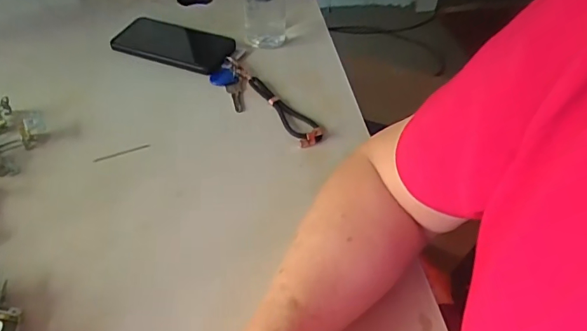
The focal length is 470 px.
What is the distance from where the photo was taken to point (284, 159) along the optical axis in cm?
52.0

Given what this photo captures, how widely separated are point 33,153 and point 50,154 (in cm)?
1.8

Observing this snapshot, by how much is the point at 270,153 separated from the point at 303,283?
0.680ft

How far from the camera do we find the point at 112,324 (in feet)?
1.261

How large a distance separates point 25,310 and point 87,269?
0.059m

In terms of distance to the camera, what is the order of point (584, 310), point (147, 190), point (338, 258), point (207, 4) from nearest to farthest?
point (584, 310) → point (338, 258) → point (147, 190) → point (207, 4)

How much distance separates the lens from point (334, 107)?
0.610 meters

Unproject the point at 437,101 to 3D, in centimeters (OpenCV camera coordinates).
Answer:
(10.3, -4.6, 34.3)

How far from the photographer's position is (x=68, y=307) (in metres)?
0.395

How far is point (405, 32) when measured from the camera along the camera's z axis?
89.22 inches

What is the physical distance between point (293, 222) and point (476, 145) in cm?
19.6

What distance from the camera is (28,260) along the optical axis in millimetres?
423

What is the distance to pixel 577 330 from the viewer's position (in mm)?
226

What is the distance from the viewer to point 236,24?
0.674m

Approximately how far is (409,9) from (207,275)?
2.149 metres

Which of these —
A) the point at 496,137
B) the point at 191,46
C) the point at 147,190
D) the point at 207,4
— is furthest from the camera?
the point at 207,4

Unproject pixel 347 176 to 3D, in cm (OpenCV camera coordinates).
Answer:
(4.7, 0.9, 40.8)

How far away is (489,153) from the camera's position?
28.9 cm

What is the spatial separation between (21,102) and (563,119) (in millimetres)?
608

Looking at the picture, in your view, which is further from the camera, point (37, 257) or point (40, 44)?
point (40, 44)

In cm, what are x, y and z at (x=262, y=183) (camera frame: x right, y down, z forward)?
(-3.3, 1.9, 49.8)

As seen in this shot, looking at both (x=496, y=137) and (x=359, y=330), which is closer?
(x=496, y=137)

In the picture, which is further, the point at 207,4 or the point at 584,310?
the point at 207,4
